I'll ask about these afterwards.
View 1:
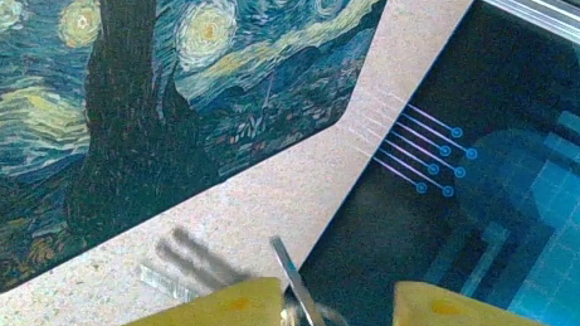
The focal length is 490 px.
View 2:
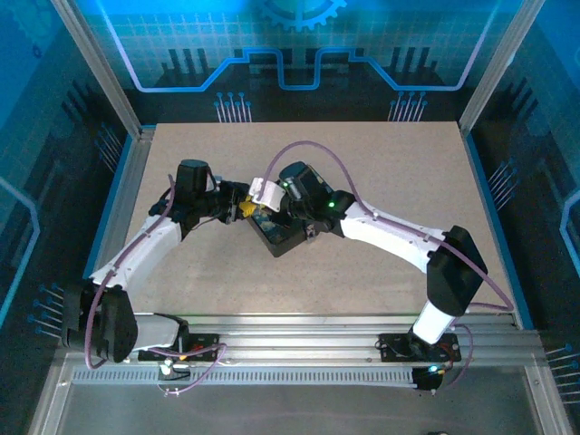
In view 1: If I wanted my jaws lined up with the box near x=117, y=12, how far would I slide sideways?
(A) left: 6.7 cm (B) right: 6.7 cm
(A)
